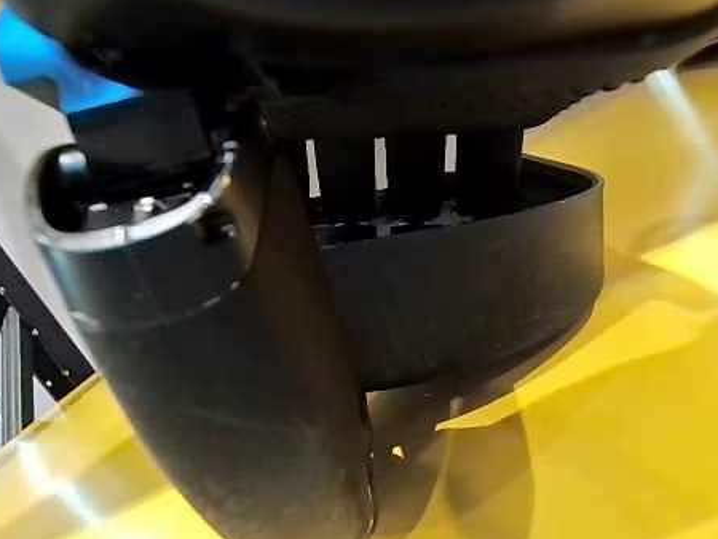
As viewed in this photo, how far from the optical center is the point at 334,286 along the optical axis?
0.084 metres

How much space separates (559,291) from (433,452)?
0.149 feet

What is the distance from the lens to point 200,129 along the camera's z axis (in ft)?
0.182

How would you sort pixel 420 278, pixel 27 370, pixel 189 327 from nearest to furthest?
pixel 189 327 → pixel 420 278 → pixel 27 370

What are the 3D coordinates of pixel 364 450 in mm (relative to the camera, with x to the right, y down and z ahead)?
(1, 28, 74)

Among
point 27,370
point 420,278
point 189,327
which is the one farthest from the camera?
point 27,370

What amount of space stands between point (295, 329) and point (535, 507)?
5.6cm

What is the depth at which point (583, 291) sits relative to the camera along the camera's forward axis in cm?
10.8

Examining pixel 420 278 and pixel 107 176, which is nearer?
pixel 107 176

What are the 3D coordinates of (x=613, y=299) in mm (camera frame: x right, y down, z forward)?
(66, 7, 125)

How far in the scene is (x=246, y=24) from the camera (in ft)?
0.160

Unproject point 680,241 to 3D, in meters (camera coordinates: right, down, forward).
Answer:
(0.089, -0.008, 0.133)

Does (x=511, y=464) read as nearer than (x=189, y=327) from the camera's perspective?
No

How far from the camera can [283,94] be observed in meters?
0.061

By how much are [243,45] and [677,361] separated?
0.098 meters

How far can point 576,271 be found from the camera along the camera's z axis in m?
0.100

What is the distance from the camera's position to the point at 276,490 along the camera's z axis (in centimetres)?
6.8

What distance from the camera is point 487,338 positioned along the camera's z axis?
0.098 meters

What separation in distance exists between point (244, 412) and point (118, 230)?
0.088 feet

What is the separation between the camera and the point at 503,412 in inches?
4.28

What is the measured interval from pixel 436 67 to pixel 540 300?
57 millimetres

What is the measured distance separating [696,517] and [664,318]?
0.171 ft
